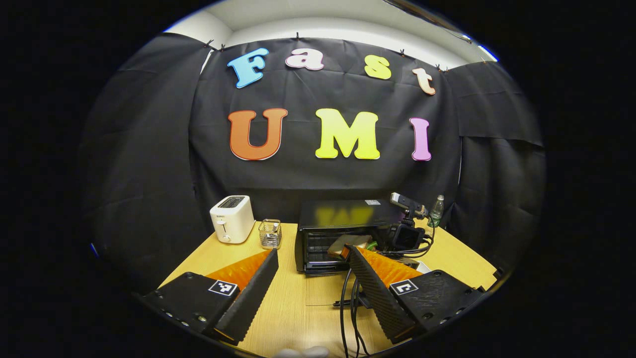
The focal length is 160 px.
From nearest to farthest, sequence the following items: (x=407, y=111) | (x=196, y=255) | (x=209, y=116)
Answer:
1. (x=196, y=255)
2. (x=209, y=116)
3. (x=407, y=111)

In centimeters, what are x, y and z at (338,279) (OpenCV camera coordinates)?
(6.1, 30.2, 35.8)

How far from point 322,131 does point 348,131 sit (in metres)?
0.12

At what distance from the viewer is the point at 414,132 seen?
704 millimetres

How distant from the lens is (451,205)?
754 millimetres

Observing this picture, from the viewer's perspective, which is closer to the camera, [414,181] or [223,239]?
[223,239]

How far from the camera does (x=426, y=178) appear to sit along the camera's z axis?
75.8 centimetres

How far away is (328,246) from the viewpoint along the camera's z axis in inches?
17.87

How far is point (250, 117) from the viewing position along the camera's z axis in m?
0.64

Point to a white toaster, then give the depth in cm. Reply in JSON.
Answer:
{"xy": [232, 219], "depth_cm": 46.0}

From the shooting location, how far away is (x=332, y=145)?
69.5 cm

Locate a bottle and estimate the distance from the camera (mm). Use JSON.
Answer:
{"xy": [436, 211], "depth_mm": 485}

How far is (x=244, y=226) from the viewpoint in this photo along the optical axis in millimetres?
516

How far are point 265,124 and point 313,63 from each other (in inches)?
18.29

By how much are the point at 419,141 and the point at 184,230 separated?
54.19 inches

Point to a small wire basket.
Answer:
(271, 233)

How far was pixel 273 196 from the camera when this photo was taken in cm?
70.7

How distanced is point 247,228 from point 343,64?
101.4cm

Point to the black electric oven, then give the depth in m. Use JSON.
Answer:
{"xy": [343, 219], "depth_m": 0.389}

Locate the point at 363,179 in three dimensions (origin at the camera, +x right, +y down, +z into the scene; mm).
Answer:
(225, -19, 727)

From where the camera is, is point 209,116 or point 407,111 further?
point 407,111
